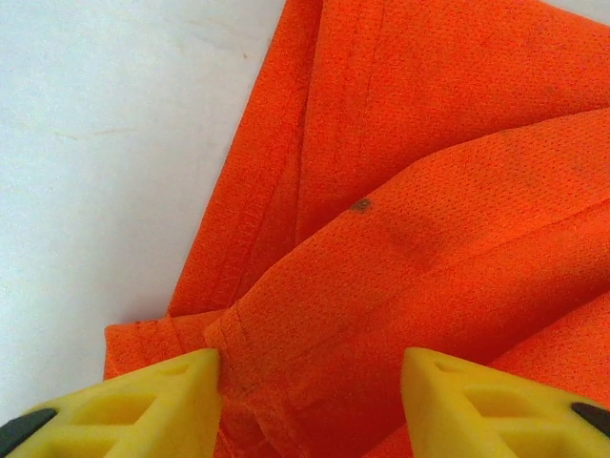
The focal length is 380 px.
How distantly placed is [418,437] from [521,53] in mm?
111

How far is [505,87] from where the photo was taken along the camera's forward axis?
0.11 metres

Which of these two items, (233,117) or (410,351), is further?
(233,117)

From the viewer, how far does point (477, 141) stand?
0.10m

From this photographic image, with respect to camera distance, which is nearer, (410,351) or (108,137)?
(410,351)

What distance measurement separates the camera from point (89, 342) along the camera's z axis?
0.387ft

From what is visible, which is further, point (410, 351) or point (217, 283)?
point (217, 283)

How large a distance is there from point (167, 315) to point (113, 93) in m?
0.07

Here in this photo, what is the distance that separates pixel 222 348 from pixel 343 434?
0.05 meters

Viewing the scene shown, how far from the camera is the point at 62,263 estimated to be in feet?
0.37

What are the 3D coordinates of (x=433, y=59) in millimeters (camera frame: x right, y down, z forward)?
(38, -50, 111)

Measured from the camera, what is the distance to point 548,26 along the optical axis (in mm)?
111

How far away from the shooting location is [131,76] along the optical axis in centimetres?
10.7

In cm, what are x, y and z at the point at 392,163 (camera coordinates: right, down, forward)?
(2.6, -1.9, 11.2)

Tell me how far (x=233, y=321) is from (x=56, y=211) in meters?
0.07

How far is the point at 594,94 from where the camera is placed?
114mm

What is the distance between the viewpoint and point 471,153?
3.94 inches

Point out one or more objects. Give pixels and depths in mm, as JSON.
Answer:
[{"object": "orange t-shirt", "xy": [429, 191], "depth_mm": 98}]
